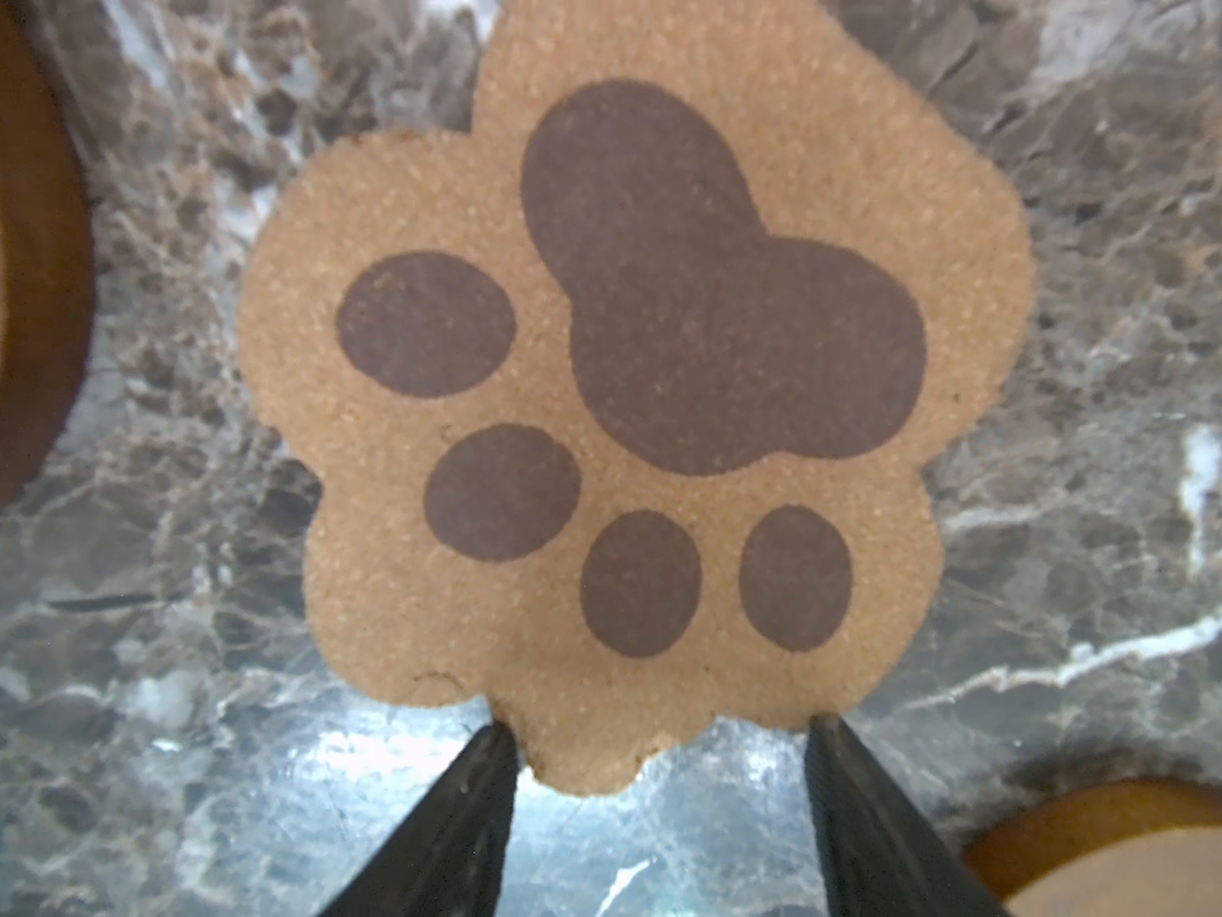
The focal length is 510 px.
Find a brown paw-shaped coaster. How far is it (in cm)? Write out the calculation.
Location: (624, 332)
Opposite edges: (286, 193), (930, 517)
Span in pixels = √((930 − 286)² + (517 − 193)²) = 721 px
Actual span ≈ 11.0 cm
Distance from the camera = focal length × actual span ÷ span in pixels = 510 × 11.0 ÷ 721 = 7.8 cm
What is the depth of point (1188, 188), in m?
0.086
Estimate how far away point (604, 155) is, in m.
0.070
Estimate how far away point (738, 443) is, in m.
0.079
